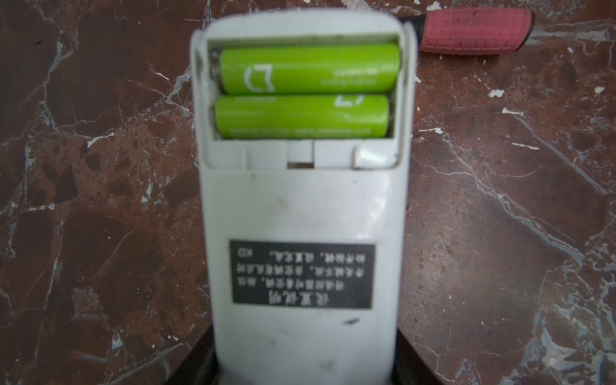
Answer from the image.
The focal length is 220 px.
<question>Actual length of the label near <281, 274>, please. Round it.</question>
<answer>4 cm.</answer>
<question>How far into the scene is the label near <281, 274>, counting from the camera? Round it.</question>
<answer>6 cm.</answer>
